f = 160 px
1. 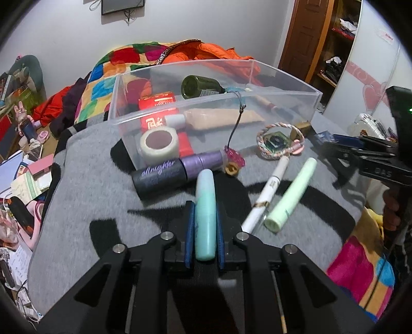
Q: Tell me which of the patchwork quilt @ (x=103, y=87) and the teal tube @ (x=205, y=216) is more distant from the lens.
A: the patchwork quilt
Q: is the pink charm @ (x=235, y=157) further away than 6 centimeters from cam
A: yes
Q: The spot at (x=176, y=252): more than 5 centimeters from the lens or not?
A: yes
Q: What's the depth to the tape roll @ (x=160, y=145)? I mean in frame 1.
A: 12.5 centimeters
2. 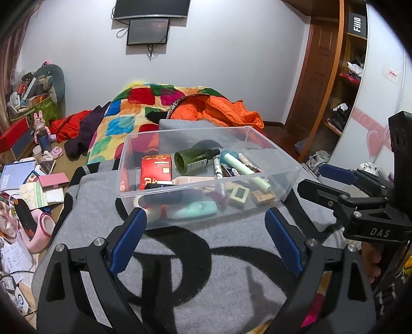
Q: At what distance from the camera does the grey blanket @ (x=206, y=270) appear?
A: 14.9 centimeters
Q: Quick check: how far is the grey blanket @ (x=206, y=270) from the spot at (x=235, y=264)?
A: 3.5 centimeters
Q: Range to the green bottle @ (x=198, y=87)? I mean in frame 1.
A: 20.5 centimeters
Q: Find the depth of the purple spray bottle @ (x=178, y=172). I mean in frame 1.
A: 12.6 centimeters
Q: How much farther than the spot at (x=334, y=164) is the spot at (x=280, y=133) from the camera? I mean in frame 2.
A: 116.7 centimeters
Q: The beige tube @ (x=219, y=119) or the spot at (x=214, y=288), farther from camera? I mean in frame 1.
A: the beige tube @ (x=219, y=119)
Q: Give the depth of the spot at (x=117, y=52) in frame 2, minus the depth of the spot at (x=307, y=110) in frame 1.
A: 90.0 centimeters
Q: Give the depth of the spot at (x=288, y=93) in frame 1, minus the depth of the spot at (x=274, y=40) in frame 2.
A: -128.4 centimeters
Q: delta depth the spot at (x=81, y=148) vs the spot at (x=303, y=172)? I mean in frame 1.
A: 3.0 centimeters
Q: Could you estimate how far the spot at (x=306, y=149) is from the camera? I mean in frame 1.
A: 18.9 centimeters
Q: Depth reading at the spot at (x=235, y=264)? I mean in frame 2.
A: 15.5 centimeters
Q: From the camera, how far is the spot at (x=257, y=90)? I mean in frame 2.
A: 189.9 centimeters
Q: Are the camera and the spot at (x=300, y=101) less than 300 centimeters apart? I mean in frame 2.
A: yes
